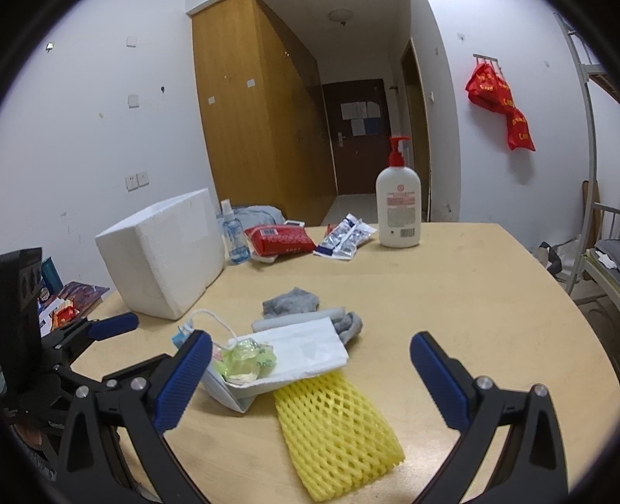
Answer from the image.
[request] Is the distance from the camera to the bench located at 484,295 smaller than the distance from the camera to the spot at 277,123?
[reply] yes
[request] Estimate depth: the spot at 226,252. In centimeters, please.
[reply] roughly 51.4 cm
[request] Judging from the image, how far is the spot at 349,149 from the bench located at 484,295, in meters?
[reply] roughly 3.971 m
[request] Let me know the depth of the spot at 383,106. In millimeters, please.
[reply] roughly 3158 mm
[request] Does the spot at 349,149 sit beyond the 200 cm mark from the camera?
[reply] yes
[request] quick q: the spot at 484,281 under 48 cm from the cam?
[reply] yes
